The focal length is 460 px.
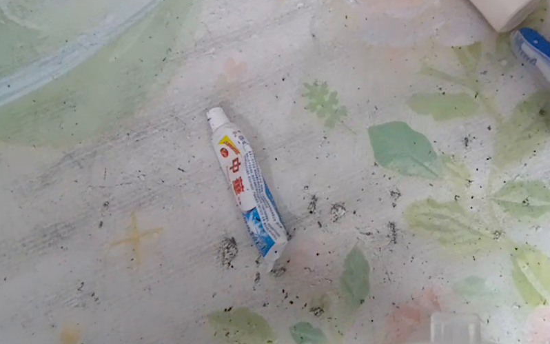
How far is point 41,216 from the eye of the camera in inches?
13.76

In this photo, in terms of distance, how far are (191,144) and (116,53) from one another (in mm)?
86

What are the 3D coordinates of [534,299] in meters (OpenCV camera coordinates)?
(0.147, 0.069, 0.237)

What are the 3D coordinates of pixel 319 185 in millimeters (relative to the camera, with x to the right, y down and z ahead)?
(30, 8, 295)

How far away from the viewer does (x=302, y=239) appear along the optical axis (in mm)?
290

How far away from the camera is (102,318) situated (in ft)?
1.045

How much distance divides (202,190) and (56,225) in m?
0.093

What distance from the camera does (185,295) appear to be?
305 mm

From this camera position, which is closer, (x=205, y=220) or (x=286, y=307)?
(x=286, y=307)

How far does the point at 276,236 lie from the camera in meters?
0.277

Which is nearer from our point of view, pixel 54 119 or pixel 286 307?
pixel 286 307

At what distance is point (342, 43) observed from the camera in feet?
1.031

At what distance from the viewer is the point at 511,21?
26.4 cm

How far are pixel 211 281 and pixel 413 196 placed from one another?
131 millimetres

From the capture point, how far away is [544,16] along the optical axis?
27.3cm

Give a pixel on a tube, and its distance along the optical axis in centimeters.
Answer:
(246, 183), 29.1 centimeters

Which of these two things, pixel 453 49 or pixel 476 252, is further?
pixel 453 49

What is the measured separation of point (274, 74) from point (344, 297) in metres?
0.145
